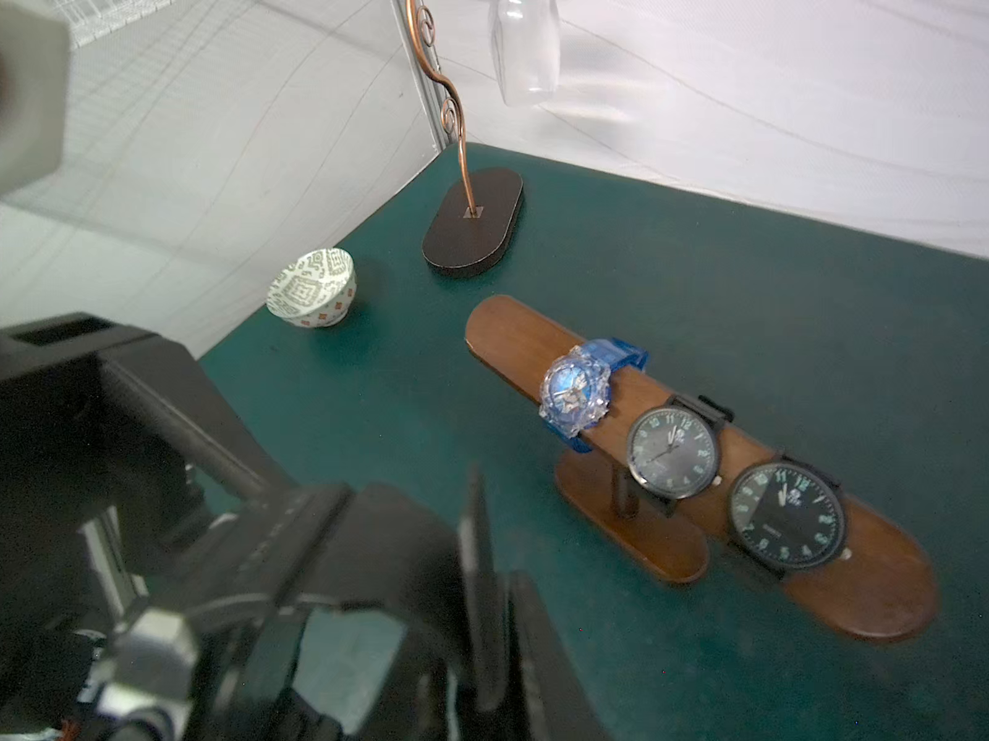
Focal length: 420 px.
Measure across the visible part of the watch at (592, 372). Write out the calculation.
Physical size ≈ 6.5 cm
Edge pixels: (554, 432), (615, 338)
Apparent size = √((615 - 554)² + (432 - 338)²) = 112 px
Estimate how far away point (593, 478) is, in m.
0.35
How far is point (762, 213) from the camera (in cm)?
49.7
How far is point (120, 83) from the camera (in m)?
0.46
